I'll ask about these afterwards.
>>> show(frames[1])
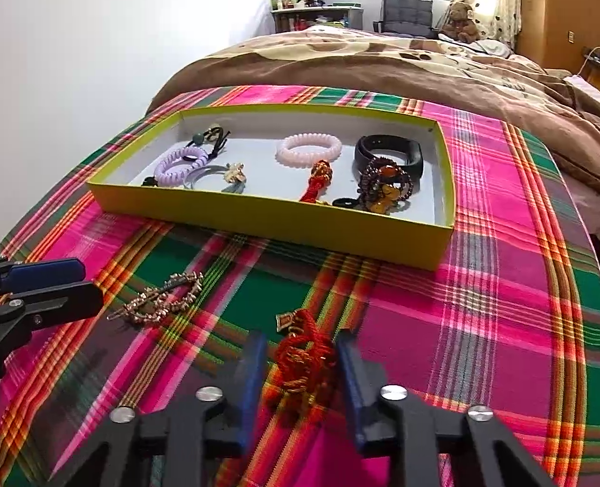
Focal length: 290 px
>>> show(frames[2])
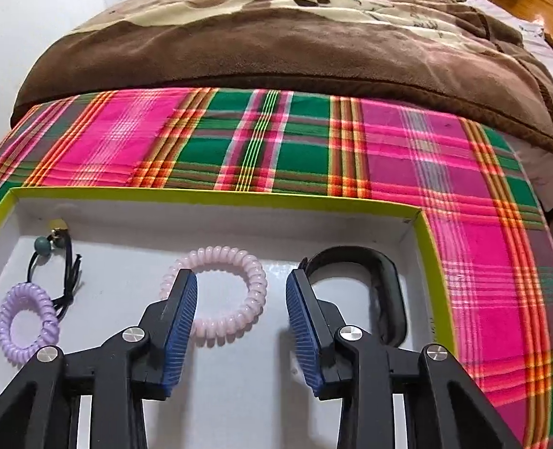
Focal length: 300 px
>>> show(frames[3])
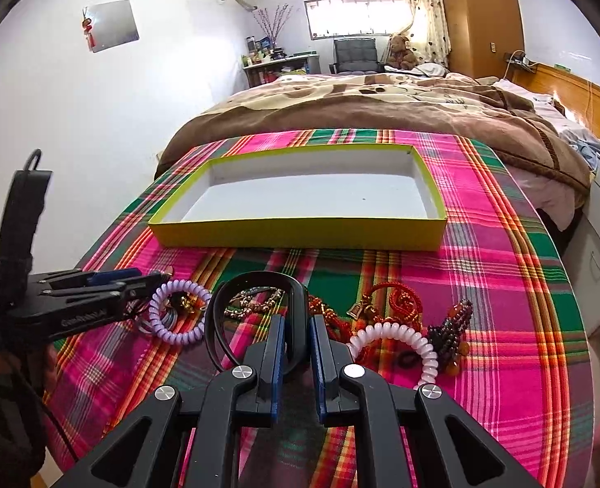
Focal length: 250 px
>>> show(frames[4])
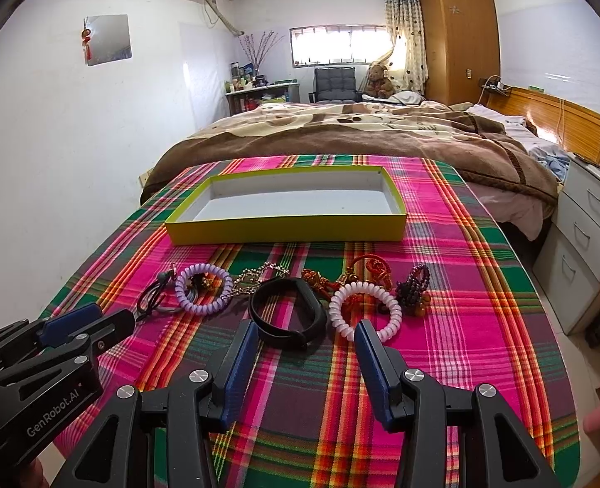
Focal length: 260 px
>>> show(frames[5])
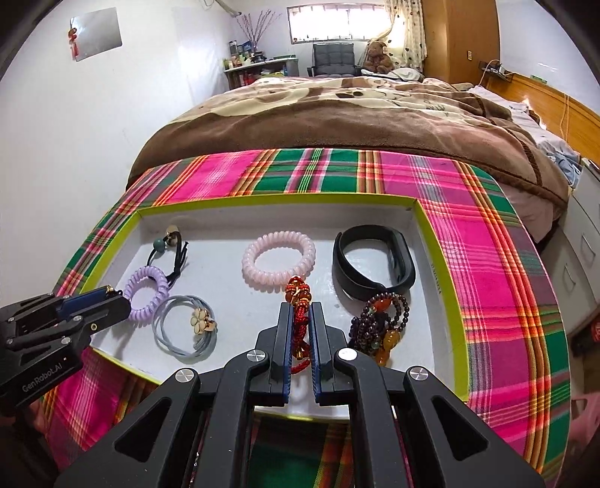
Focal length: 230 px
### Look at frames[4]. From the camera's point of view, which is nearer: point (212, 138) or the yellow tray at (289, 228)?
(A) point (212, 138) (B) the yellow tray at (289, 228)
B

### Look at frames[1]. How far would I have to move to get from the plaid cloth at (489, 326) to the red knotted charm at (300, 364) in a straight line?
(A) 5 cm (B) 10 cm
B

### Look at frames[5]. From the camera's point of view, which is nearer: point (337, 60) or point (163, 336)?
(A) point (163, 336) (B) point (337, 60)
A

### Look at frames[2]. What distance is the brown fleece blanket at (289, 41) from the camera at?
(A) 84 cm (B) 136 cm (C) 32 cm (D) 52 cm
D

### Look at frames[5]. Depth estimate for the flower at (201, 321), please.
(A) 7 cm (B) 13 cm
B

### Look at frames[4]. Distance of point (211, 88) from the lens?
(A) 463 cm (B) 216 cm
B

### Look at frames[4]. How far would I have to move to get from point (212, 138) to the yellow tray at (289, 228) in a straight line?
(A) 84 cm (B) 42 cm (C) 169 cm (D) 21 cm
A

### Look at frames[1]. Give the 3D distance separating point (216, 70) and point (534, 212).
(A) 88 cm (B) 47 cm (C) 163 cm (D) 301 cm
A

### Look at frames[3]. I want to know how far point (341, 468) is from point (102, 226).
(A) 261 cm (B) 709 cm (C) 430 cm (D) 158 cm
D

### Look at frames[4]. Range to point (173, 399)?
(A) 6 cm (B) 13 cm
A

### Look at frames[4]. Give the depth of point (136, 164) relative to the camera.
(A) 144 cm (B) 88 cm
A

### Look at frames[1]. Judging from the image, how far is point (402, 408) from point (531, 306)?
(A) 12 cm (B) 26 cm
A

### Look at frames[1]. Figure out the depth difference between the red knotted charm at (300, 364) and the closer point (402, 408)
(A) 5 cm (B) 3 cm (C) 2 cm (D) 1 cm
A

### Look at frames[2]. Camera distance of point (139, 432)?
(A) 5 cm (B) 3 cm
A

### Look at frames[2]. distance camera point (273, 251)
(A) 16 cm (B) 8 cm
A

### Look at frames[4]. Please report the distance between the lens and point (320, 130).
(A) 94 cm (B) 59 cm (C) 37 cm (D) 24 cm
A

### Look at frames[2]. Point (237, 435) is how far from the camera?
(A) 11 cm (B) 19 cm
A

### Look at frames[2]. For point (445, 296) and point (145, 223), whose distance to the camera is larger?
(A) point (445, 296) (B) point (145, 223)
B

